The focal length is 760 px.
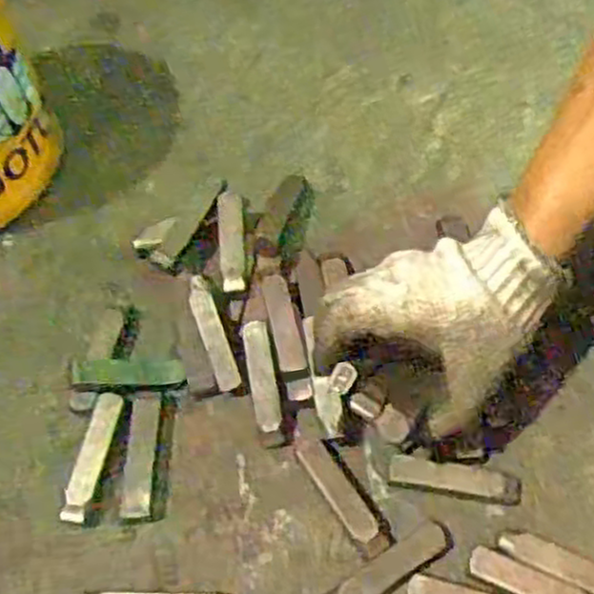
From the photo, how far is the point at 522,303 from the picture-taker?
0.427 metres

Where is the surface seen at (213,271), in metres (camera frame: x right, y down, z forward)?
(-0.063, -0.020, 0.581)

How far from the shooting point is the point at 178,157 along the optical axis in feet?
2.129

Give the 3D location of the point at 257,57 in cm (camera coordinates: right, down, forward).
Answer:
(-3.6, -22.2, 69.4)

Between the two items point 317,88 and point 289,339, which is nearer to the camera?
point 289,339

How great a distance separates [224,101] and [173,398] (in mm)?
279

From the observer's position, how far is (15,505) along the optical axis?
52.5 cm

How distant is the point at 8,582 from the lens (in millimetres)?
503

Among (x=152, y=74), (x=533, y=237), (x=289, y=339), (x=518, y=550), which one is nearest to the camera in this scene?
(x=533, y=237)

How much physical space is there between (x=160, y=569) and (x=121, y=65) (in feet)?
1.336

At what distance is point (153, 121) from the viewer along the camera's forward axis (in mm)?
650

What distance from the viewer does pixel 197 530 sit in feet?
1.659

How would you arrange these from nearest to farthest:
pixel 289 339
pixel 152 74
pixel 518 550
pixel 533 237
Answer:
pixel 533 237 < pixel 518 550 < pixel 289 339 < pixel 152 74

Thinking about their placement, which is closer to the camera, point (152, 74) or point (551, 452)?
point (551, 452)

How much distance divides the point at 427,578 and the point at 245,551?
117mm

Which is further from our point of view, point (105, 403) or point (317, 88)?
point (317, 88)

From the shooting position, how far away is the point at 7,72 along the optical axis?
546 mm

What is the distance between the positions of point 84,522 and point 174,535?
5.7cm

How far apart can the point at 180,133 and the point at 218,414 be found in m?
0.256

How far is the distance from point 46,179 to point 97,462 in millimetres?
237

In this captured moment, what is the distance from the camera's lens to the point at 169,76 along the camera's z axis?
26.43 inches

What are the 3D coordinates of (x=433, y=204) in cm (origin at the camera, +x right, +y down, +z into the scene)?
(11.5, -7.8, 63.1)

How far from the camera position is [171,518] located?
508 mm
